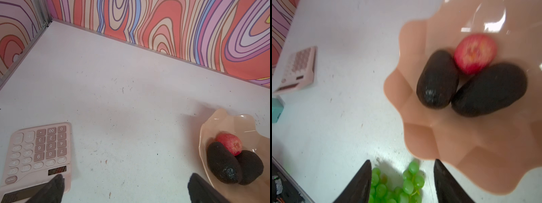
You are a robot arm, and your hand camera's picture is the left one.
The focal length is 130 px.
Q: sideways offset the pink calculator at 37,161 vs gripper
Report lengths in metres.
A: 0.175 left
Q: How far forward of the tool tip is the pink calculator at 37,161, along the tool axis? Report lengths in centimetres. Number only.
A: 12.4
